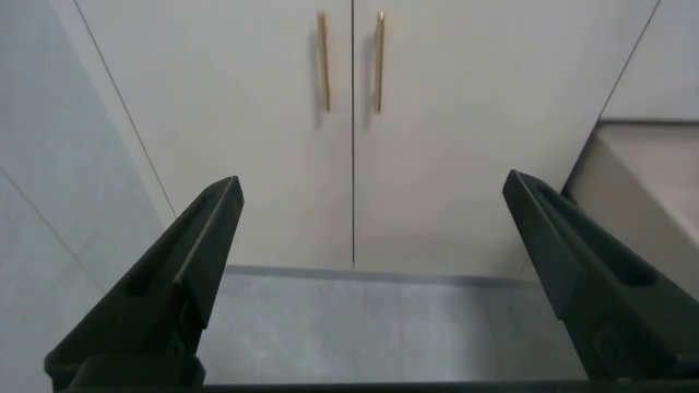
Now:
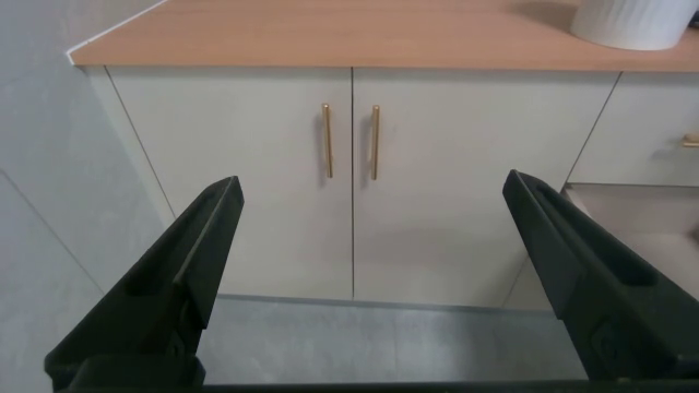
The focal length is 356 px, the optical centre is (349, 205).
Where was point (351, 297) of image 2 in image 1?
[351, 267]
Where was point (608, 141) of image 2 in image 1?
[651, 63]
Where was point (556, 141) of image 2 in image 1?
[590, 63]
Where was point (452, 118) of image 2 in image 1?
[469, 34]
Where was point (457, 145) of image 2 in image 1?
[474, 70]
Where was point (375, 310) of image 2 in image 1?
[377, 285]
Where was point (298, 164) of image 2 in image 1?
[291, 98]
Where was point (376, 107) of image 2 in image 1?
[380, 15]
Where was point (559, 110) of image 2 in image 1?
[596, 21]
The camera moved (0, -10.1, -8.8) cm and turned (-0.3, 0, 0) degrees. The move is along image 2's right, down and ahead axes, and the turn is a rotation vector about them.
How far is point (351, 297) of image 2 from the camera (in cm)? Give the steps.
Same point in image 1: (351, 267)
Lens distortion: small
Without the rotation = (351, 267) rotated by (0.3, 0, 0) degrees = (351, 265)
Disparity in y = 265 - 297 = -32 px
Pixels from centre = 265 - 205 = 60 px
Depth = (focal length × move down - pixels from centre × move ahead) / disparity = (356 × (-10.1) - 60 × (-8.8)) / (-32) = (-3595.6 - (-528)) / (-32) = -3067.6 / (-32) = 95.9 cm
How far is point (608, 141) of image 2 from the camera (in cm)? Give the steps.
Same point in image 1: (651, 63)
Lens distortion: too large to triangulate
Depth by eye ≈ 59.2 cm
